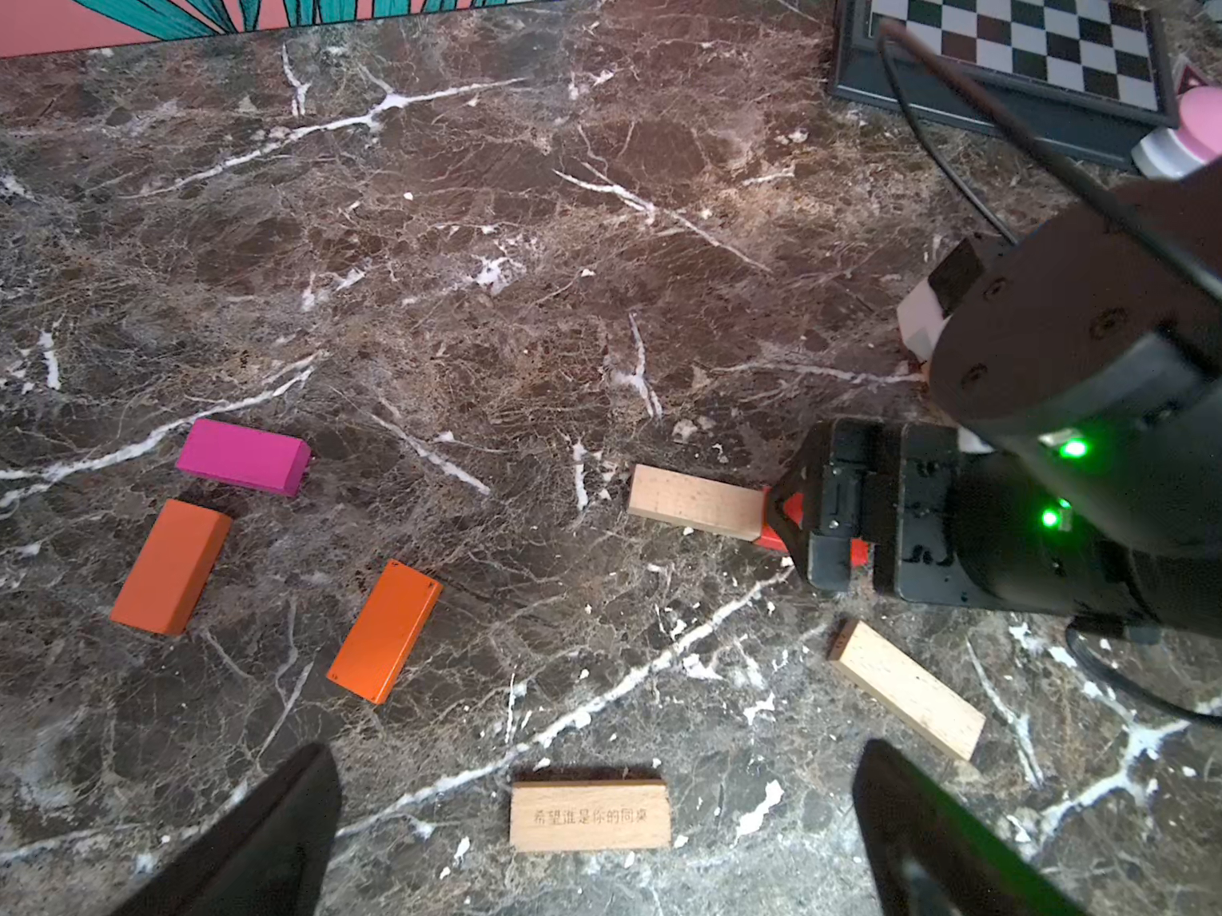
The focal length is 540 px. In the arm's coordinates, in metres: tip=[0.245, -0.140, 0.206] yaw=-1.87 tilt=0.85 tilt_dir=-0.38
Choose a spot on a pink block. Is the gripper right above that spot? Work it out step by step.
Pink block: pixel (233, 454)
Spot straight below the gripper: (557, 721)
Offset right in the image ≈ -0.178 m
Offset up in the image ≈ 0.127 m
Image right, in the arm's axes = (cos(yaw), sin(yaw)) = (cos(-1.87), sin(-1.87)) = (-0.295, -0.956)
Image up, in the arm's axes = (-sin(yaw), cos(yaw)) = (0.956, -0.295)
Move = offset right × image right + offset up × image up = -0.178 × (-0.295, -0.956) + 0.127 × (0.956, -0.295) = (0.174, 0.133) m
Target = tip + move = (0.245, -0.140) + (0.174, 0.133) = (0.419, -0.007) m
Distance to move = √(0.174² + 0.133²) = 0.219 m
Lined up (within 0.02 m)? 0.219 ≥ 0.02, so no
